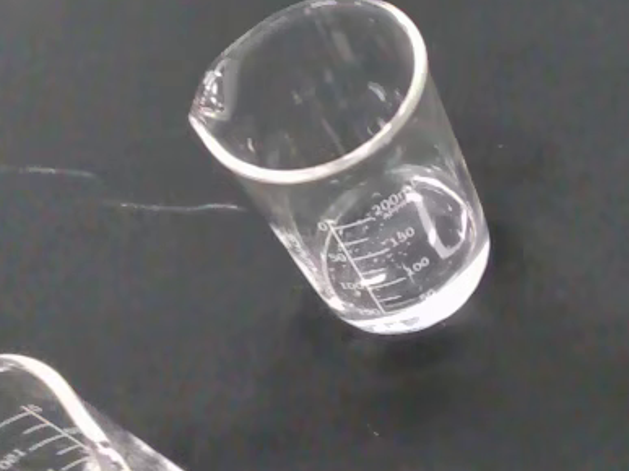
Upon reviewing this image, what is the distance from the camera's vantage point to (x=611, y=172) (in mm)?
343

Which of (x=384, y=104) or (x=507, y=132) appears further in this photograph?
(x=507, y=132)

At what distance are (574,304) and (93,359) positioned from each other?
178 millimetres

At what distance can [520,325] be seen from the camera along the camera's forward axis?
0.323 m

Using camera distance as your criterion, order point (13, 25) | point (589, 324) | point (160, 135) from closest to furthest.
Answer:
point (589, 324)
point (160, 135)
point (13, 25)

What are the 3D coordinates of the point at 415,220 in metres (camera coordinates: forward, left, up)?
(0.297, -0.030, 0.005)

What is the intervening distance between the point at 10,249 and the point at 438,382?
0.201 metres

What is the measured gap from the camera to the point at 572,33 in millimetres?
385

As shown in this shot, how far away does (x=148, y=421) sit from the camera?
354mm

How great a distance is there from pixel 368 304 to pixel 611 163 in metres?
0.102

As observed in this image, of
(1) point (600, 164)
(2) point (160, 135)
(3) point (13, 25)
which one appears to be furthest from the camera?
(3) point (13, 25)

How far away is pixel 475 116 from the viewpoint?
0.379m

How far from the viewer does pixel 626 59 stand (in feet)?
1.208

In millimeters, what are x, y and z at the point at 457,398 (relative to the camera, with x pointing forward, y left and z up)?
(317, -46, -52)

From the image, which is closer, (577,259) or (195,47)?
(577,259)

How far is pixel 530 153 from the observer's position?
36.0 centimetres

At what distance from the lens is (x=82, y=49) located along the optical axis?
0.487 m

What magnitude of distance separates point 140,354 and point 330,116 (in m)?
0.118

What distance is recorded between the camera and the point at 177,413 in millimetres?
352

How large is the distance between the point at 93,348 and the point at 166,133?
10.3 centimetres

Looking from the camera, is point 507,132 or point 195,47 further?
point 195,47

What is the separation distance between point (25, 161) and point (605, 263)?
0.867 ft

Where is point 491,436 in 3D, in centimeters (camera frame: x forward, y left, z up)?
(30.6, -5.5, -6.2)
